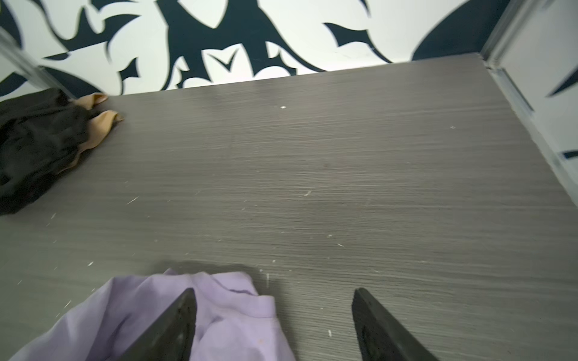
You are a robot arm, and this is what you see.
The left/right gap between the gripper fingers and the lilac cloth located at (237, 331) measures 4.2 centimetres to the left.
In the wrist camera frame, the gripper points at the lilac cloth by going down.
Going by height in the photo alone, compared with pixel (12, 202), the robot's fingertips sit lower.
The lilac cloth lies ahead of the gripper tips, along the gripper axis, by 6.8 centimetres.
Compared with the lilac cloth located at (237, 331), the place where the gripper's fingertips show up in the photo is higher.
